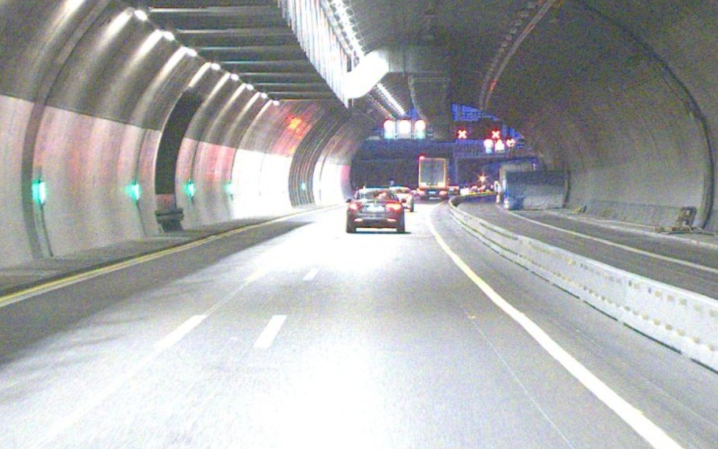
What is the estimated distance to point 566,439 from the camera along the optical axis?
53.4 ft

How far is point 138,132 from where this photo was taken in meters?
66.2

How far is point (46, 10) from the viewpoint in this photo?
4402 centimetres

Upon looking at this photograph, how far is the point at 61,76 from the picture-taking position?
4977 cm

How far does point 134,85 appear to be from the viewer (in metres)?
61.5

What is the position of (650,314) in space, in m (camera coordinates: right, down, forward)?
(3.11, 0.95, 28.79)

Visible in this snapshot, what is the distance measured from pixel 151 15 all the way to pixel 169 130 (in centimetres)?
1830

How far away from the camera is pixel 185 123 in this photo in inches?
3056

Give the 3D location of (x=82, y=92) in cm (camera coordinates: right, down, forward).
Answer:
(-547, -258, 5355)

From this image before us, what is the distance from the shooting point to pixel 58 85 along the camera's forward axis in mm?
49818

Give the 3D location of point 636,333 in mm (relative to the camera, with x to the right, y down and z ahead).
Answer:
(2857, 1113, 27830)

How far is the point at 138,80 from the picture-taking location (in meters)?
61.6

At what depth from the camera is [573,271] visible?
4186cm
